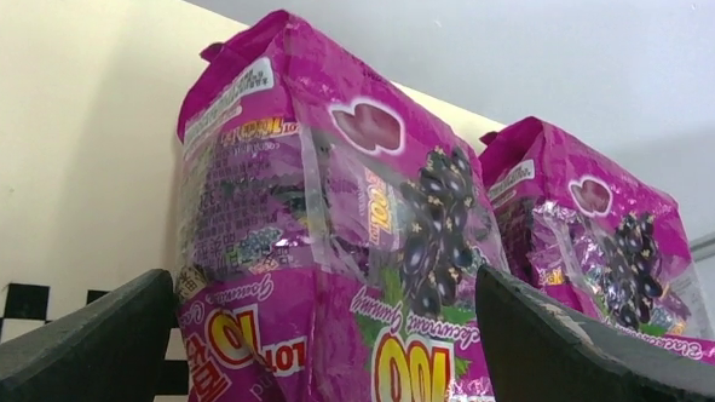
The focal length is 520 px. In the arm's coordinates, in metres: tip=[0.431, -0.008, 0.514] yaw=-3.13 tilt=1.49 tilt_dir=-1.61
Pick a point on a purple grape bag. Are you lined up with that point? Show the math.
Purple grape bag: at (340, 234)
Where the gripper would land, going straight down: (322, 277)
Gap right in the image ≈ 0.003 m
Gap up in the image ≈ 0.013 m
Image right, in the arm's axes = (cos(yaw), sin(yaw)) = (cos(-3.13), sin(-3.13)) = (-1.000, -0.012)
Image up, in the arm's axes = (-sin(yaw), cos(yaw)) = (0.012, -1.000)
Move = gap right × image right + gap up × image up = 0.003 × (-1.000, -0.012) + 0.013 × (0.012, -1.000) = (-0.003, -0.013) m
New position = tip + move = (0.431, -0.008) + (-0.003, -0.013) = (0.428, -0.021) m
Length of the move = √((-0.003)² + (-0.013)²) = 0.013 m
Lined up (within 0.02 m)? 0.013 < 0.02, so yes
